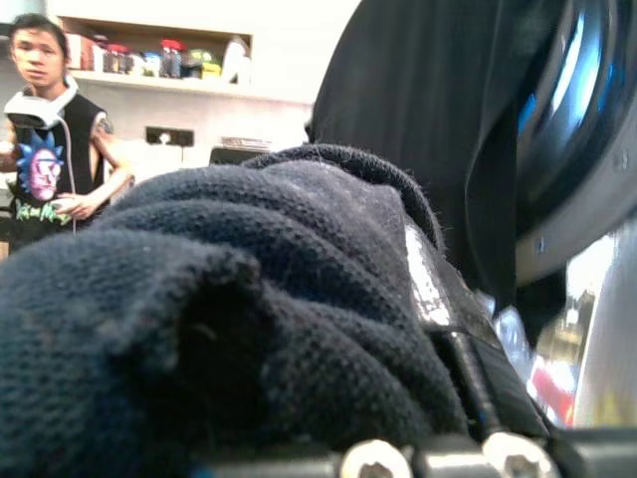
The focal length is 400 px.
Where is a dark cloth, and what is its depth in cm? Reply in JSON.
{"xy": [231, 309], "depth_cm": 7.1}
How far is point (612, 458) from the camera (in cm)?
6.5
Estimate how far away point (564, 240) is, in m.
0.31
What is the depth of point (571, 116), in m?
0.30
